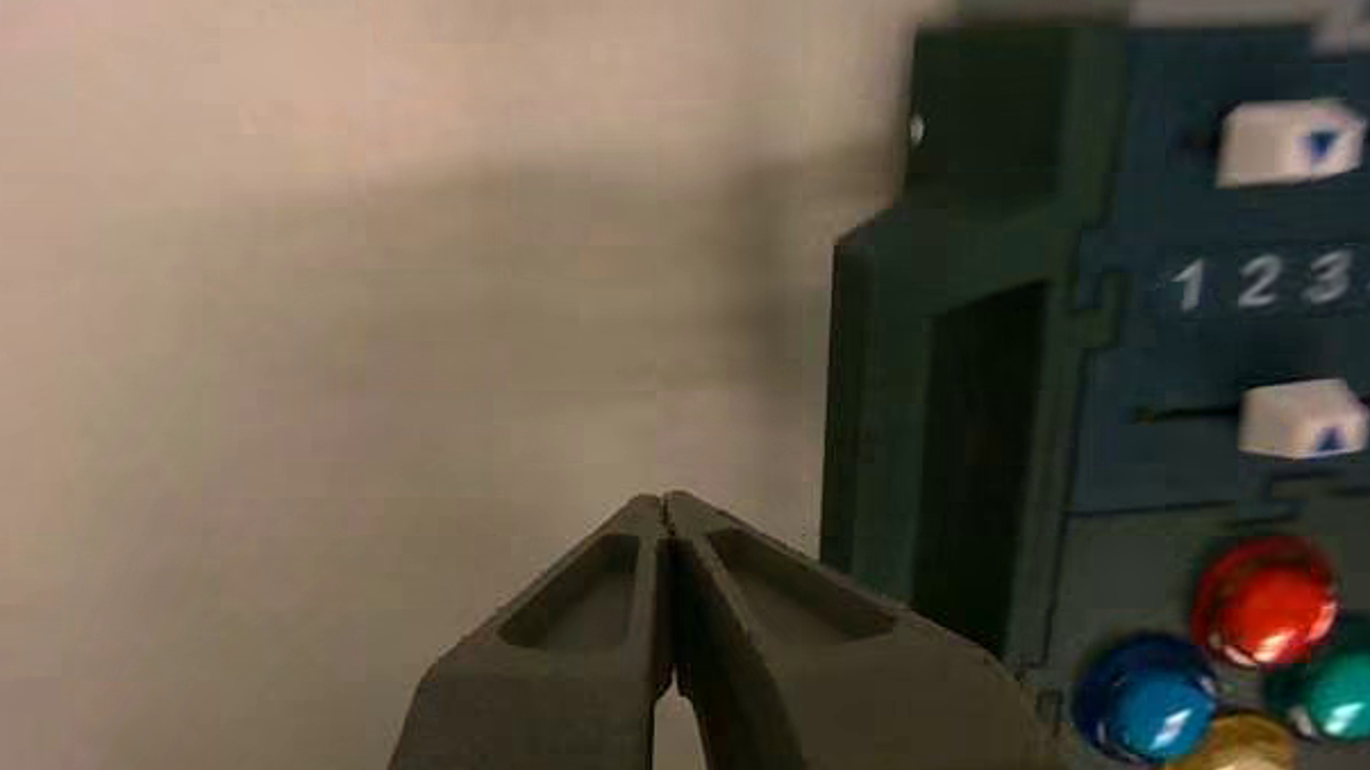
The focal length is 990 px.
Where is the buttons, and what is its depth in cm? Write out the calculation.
Pixel: (1268, 600)
Endpoints: (1191, 603), (1339, 603)
Size in pixels = 1339 - 1191 = 148 px
True size: about 3.2 cm
Distance from the camera = focal length * true size / size in pixels = 990 * 3.2 / 148 = 21.4 cm
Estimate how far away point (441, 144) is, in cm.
26.9
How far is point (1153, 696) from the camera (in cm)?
22.3
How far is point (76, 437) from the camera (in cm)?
28.7
